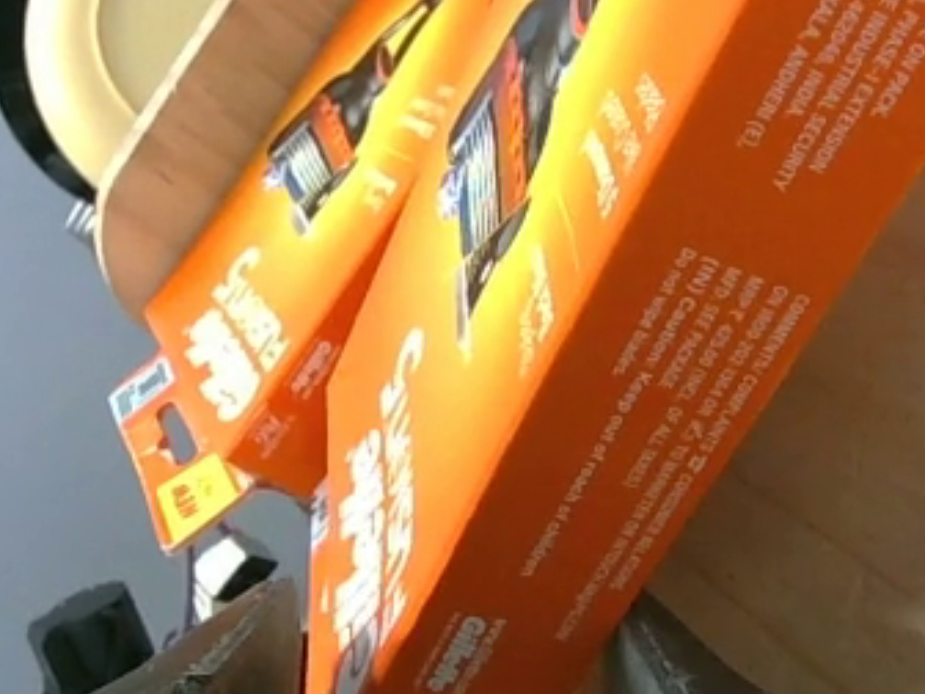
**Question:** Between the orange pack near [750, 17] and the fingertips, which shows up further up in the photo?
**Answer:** The orange pack near [750, 17]

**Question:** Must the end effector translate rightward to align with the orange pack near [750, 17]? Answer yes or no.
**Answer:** Yes

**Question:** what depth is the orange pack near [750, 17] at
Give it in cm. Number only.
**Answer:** 9

